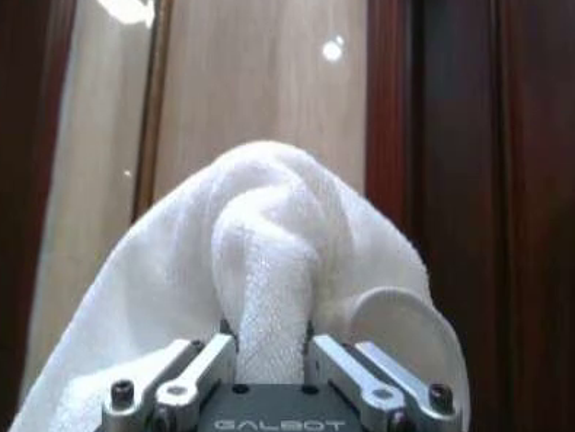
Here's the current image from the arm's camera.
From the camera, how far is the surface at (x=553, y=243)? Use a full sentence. The distance from the camera to the surface at (x=553, y=243) is 78 centimetres.
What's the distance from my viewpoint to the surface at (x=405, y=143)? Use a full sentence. The z-distance from the camera to the surface at (x=405, y=143) is 78 centimetres.
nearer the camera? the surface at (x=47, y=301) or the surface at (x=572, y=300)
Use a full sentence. Between the surface at (x=47, y=301) and the surface at (x=572, y=300), the one that comes first in depth is the surface at (x=572, y=300).
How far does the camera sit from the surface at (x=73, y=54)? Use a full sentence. The scene depth at the surface at (x=73, y=54) is 112 centimetres.
